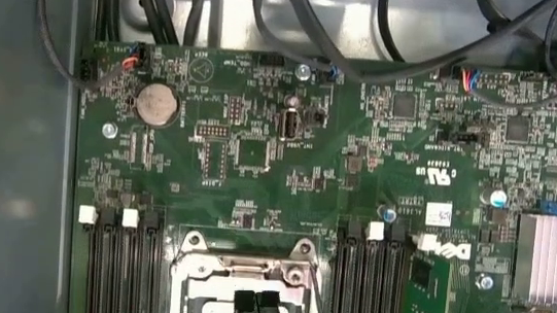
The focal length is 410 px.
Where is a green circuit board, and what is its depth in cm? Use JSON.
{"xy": [264, 159], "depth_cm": 20.5}
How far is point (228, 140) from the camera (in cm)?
20.4
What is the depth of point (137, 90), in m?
0.199
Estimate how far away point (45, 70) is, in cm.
17.2
